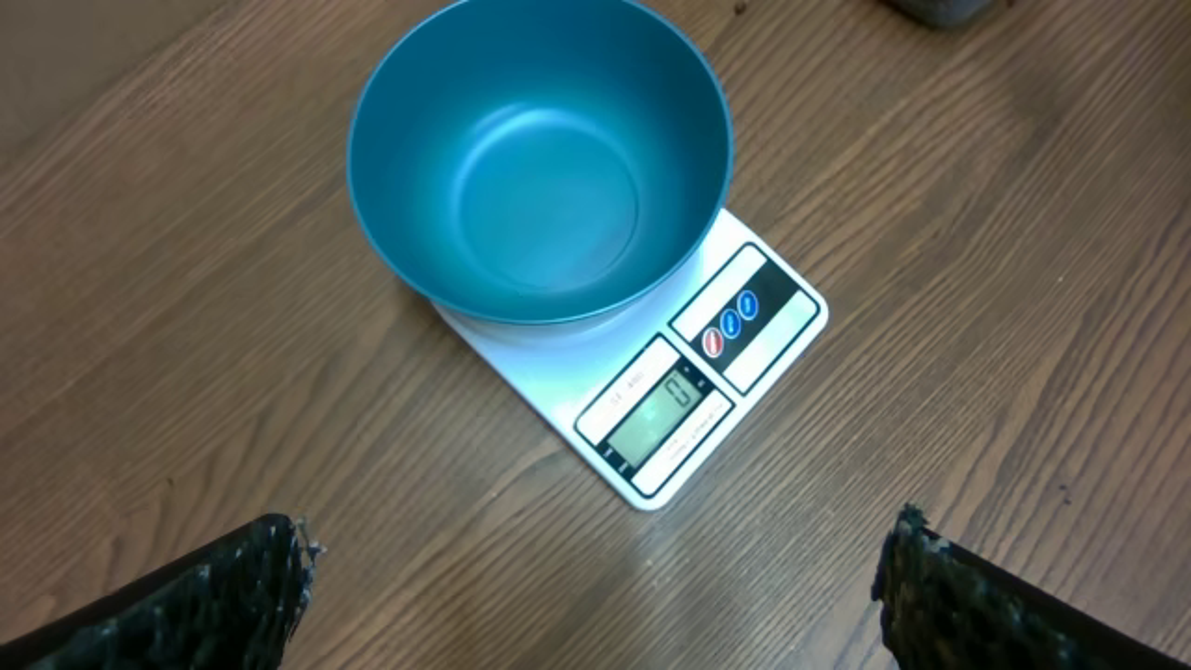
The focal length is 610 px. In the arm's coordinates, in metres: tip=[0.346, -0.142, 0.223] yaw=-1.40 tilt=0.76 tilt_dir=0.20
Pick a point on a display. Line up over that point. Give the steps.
Display: at (655, 414)
Spot straight below the gripper: (605, 533)
Error right in the image ≈ 0.025 m
Error up in the image ≈ 0.059 m
Image right, in the arm's axes = (cos(yaw), sin(yaw)) = (cos(-1.40), sin(-1.40)) = (0.170, -0.985)
Image up, in the arm's axes = (-sin(yaw), cos(yaw)) = (0.985, 0.170)
Move = error right × image right + error up × image up = 0.025 × (0.170, -0.985) + 0.059 × (0.985, 0.170) = (0.062, -0.015) m
Goal = tip + move = (0.346, -0.142) + (0.062, -0.015) = (0.408, -0.157) m
Distance to move = √(0.062² + (-0.015)²) = 0.064 m
Lined up before moving (within 0.02 m)? 0.064 ≥ 0.02, so no
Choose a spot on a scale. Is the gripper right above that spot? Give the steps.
Scale: at (778, 296)
Spot straight below the gripper: (605, 533)
Error right in the image ≈ 0.093 m
Error up in the image ≈ 0.122 m
Image right, in the arm's axes = (cos(yaw), sin(yaw)) = (cos(-1.40), sin(-1.40)) = (0.170, -0.985)
Image up, in the arm's axes = (-sin(yaw), cos(yaw)) = (0.985, 0.170)
Move = error right × image right + error up × image up = 0.093 × (0.170, -0.985) + 0.122 × (0.985, 0.170) = (0.136, -0.071) m
Goal = tip + move = (0.346, -0.142) + (0.136, -0.071) = (0.482, -0.213) m
Distance to move = √(0.136² + (-0.071)²) = 0.153 m
Lined up (within 0.02 m)? 0.153 ≥ 0.02, so no
